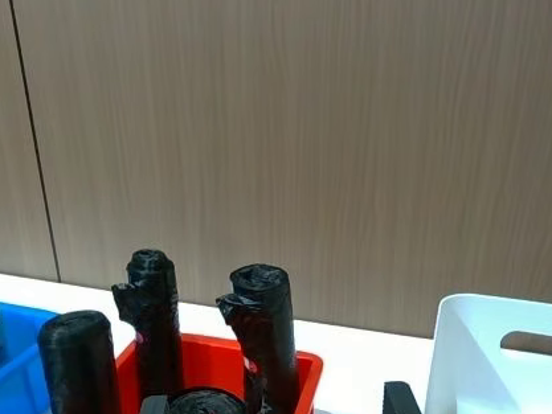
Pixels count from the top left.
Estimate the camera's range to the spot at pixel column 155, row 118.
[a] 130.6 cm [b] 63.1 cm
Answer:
b
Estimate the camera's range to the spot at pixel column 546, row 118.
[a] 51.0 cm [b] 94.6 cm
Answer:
a
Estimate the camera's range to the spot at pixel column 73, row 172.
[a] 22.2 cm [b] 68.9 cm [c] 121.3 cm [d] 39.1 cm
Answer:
b
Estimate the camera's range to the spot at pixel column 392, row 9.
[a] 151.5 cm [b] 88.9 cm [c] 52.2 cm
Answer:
c
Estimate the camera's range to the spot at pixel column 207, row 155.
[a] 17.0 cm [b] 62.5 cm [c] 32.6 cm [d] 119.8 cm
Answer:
b
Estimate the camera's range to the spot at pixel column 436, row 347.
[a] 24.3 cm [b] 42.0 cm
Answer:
b
